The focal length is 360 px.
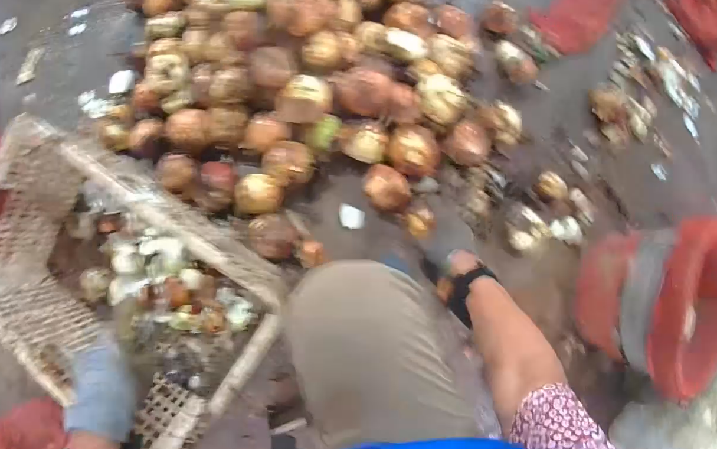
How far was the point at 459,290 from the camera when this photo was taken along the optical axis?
0.51m

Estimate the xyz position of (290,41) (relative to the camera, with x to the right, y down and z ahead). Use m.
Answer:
(-0.104, -0.313, 0.555)

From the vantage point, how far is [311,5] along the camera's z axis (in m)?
0.50

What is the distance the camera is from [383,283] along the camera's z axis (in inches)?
10.49

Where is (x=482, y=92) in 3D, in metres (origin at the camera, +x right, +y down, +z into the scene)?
(0.268, -0.270, 0.690)

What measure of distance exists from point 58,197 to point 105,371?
0.50 meters

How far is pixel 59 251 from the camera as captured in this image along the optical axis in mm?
590

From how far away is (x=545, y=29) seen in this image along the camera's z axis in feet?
2.36

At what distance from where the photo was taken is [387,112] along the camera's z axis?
2.018 feet

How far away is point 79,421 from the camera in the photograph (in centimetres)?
22.3

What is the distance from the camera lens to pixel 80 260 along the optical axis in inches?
23.39

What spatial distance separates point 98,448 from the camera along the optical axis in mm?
222

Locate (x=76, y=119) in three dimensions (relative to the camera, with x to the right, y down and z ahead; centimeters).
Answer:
(-65.7, -26.2, 64.3)
